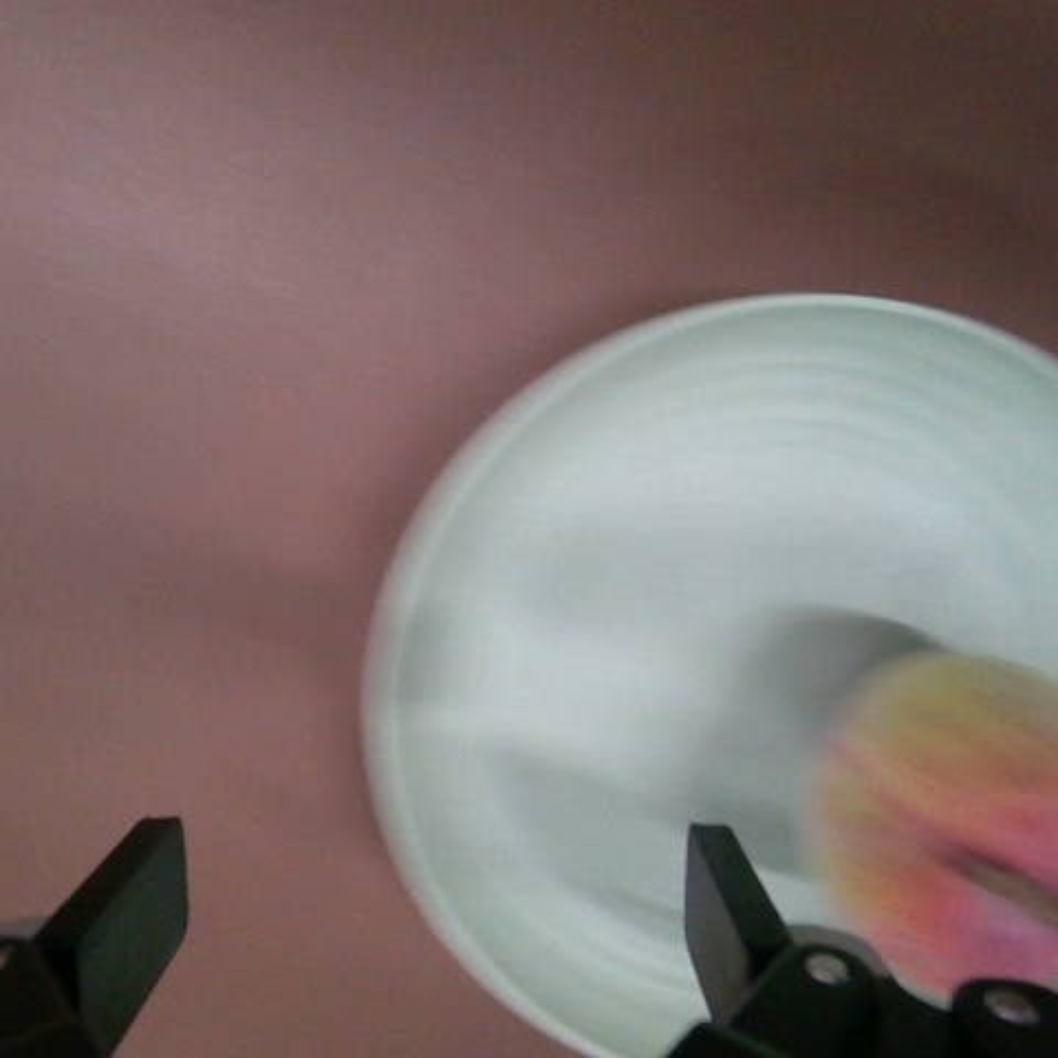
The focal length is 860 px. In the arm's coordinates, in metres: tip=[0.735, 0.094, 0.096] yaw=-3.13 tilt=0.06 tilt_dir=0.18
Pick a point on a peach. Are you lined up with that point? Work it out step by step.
Peach: pixel (990, 836)
Where the gripper would land: (477, 700)
Error right in the image ≈ 0.117 m
Error up in the image ≈ -0.011 m
Image right, in the arm's axes = (cos(yaw), sin(yaw)) = (cos(-3.13), sin(-3.13)) = (-1.000, -0.012)
Image up, in the arm's axes = (-sin(yaw), cos(yaw)) = (0.012, -1.000)
Move = error right × image right + error up × image up = 0.117 × (-1.000, -0.012) + (-0.011) × (0.012, -1.000) = (-0.117, 0.010) m
New position = tip + move = (0.735, 0.094) + (-0.117, 0.010) = (0.618, 0.104) m
Distance to move = √((-0.117)² + 0.010²) = 0.117 m
Lined up (within 0.02 m)? 0.117 ≥ 0.02, so no
